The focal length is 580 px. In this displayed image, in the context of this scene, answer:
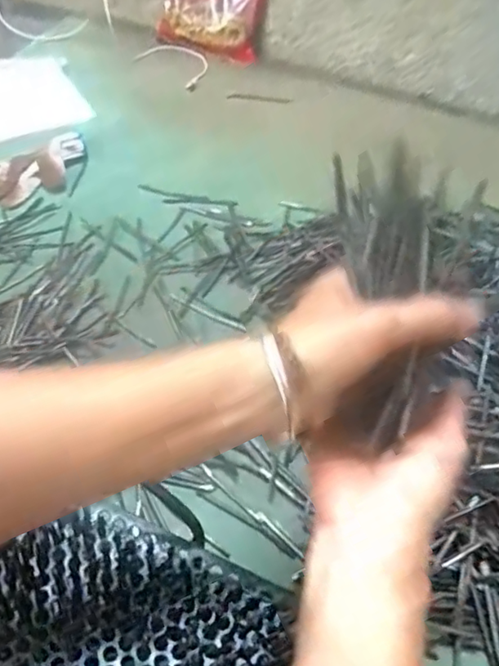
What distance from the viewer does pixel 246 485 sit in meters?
0.500

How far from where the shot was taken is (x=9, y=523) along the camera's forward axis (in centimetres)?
24.0

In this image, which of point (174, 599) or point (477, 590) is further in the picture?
point (477, 590)

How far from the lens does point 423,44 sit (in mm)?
986

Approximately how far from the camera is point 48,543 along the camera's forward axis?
35.7 centimetres

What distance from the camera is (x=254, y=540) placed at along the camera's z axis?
1.537ft

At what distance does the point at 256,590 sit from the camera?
35.7cm

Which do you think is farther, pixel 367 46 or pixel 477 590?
pixel 367 46

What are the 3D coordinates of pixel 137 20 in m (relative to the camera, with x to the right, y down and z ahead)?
(-0.212, -0.582, 1.092)

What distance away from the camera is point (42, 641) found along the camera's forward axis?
0.322 meters

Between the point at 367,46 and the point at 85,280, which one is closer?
the point at 85,280

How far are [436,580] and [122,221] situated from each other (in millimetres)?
530

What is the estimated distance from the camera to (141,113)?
0.889 metres

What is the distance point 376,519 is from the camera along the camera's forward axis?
0.286m

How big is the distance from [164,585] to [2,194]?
1.843 ft

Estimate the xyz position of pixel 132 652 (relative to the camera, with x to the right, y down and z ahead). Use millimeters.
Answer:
(-68, 187, 326)

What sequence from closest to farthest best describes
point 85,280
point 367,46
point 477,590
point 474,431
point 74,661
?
point 74,661
point 477,590
point 474,431
point 85,280
point 367,46

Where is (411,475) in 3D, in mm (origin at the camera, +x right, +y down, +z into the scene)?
(81, 72, 297)

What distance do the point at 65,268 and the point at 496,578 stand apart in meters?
0.522

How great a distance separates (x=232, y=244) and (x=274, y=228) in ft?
0.218

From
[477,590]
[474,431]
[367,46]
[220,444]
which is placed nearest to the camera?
[220,444]

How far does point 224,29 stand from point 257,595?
0.965 meters

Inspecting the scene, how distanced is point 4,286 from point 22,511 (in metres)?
0.447
